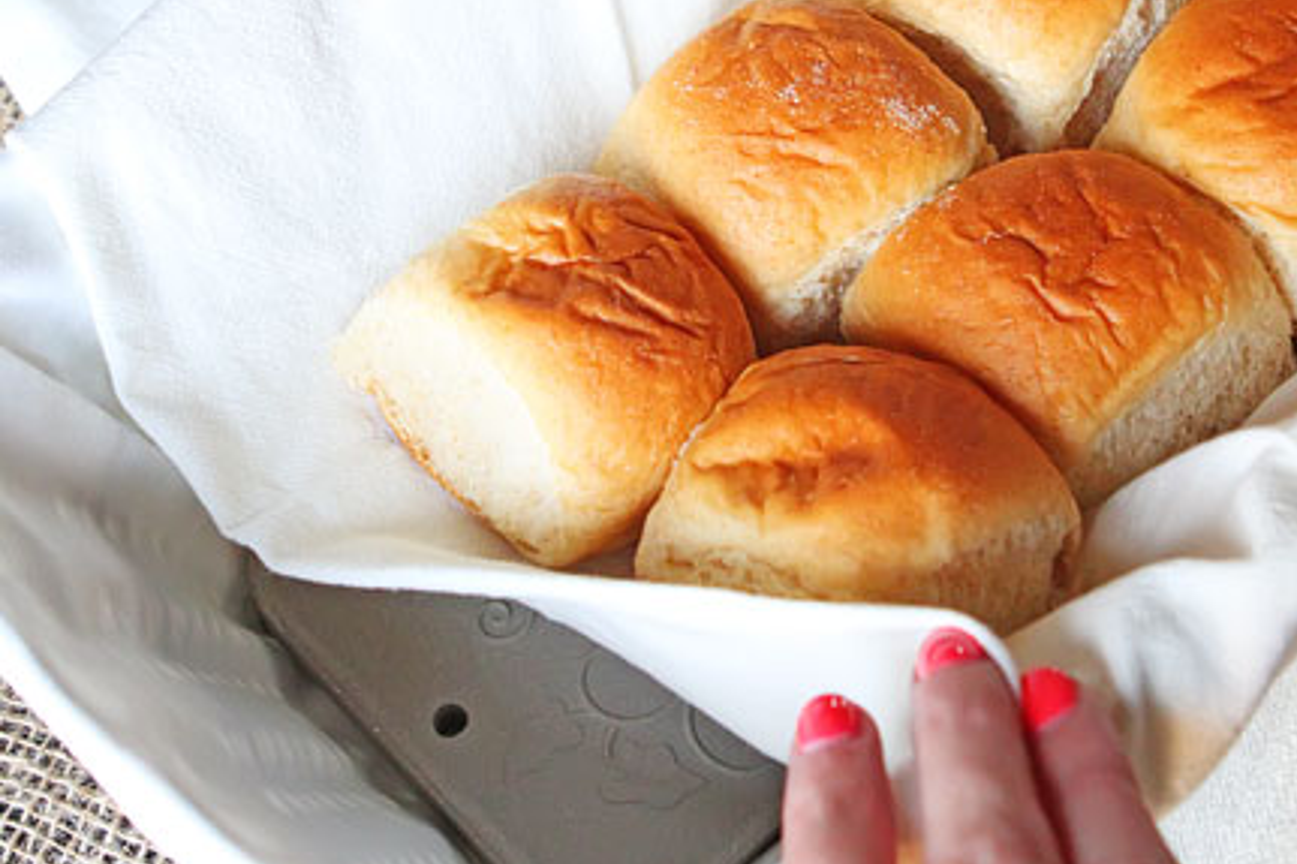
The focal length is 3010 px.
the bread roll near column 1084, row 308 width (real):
4.7cm
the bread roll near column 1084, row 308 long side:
6.8cm
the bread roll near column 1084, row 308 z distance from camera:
46.8cm
